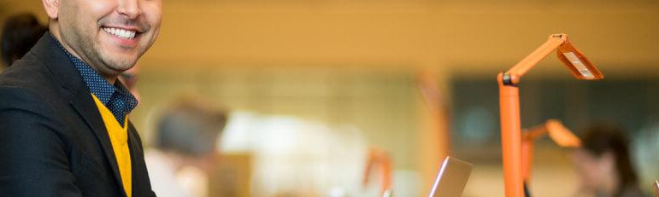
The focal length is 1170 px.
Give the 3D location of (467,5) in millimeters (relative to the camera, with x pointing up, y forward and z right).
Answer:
(1164, 14693, 1717)

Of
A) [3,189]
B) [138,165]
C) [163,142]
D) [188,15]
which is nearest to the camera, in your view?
[3,189]

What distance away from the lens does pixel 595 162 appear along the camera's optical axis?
4772 millimetres

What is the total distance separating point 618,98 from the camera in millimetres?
15154

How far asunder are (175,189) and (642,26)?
38.8 feet

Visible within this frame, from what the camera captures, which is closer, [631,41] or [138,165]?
[138,165]

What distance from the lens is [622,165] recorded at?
4694 millimetres

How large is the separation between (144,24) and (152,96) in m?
13.0

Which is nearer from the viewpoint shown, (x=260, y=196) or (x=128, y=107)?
(x=128, y=107)

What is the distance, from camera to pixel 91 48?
6.05 ft

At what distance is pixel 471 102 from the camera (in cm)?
1499

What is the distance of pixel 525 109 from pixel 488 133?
562 millimetres

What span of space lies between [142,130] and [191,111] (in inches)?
437

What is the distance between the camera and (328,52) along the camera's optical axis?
14677 mm

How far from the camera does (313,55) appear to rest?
14684mm

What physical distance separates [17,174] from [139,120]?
44.5 ft

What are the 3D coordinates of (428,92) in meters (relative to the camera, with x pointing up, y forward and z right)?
(0.02, 4.43, 0.37)

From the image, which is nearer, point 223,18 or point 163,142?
point 163,142

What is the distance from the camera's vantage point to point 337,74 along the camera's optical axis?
591 inches

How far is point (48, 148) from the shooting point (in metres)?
1.58

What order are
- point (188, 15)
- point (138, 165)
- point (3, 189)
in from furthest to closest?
point (188, 15), point (138, 165), point (3, 189)

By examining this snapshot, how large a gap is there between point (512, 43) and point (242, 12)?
3.37 m

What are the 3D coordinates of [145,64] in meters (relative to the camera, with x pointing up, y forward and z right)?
(0.43, 14.66, -2.31)
